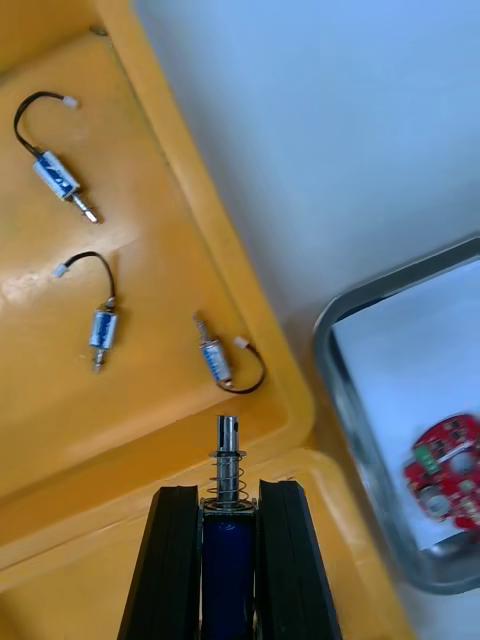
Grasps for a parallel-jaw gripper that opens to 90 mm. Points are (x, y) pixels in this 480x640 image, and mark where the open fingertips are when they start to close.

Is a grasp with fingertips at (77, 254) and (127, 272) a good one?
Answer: No

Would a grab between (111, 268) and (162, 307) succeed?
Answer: No

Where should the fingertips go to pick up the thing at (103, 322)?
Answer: [[81, 324], [130, 339]]

